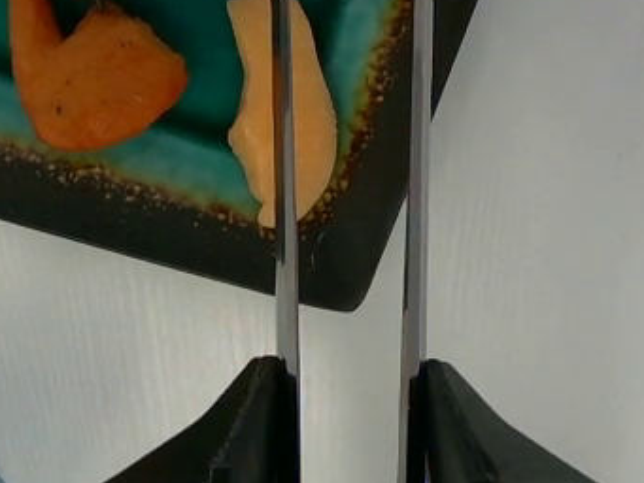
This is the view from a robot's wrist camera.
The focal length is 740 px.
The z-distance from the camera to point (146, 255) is 25.7 cm.
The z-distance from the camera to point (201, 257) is 26.0 cm.
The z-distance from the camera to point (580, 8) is 27.3 cm.
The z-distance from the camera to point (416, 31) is 25.0 cm.
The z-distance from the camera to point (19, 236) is 27.2 cm.
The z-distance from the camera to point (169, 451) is 9.6 cm.
